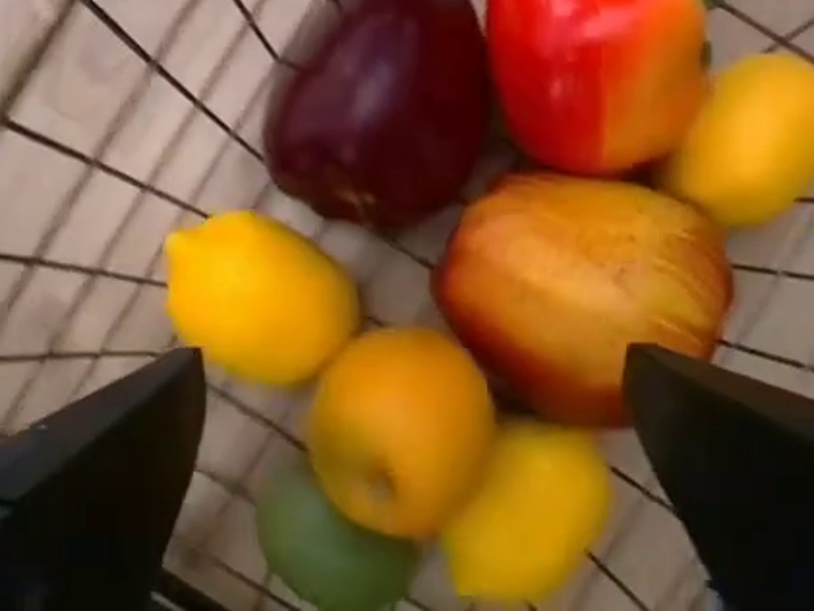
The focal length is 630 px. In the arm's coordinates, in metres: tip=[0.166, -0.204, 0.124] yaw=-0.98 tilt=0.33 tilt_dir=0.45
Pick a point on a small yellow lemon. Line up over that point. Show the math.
Small yellow lemon: at (523, 532)
Where the gripper would land: (376, 327)
Offset right in the image ~ 0.044 m
Offset up in the image ~ -0.062 m
Image right, in the arm's axes = (cos(yaw), sin(yaw)) = (cos(-0.98), sin(-0.98)) = (0.557, -0.830)
Image up, in the arm's axes = (-sin(yaw), cos(yaw)) = (0.830, 0.557)
Move = offset right * image right + offset up * image up = 0.044 * (0.557, -0.830) + (-0.062) * (0.830, 0.557) = (-0.027, -0.071) m
Target = tip + move = (0.166, -0.204) + (-0.027, -0.071) = (0.139, -0.275) m
Length of the move = sqrt((-0.027)**2 + (-0.071)**2) = 0.076 m
Lined up to begin with (within 0.02 m)? 0.076 >= 0.02, so no
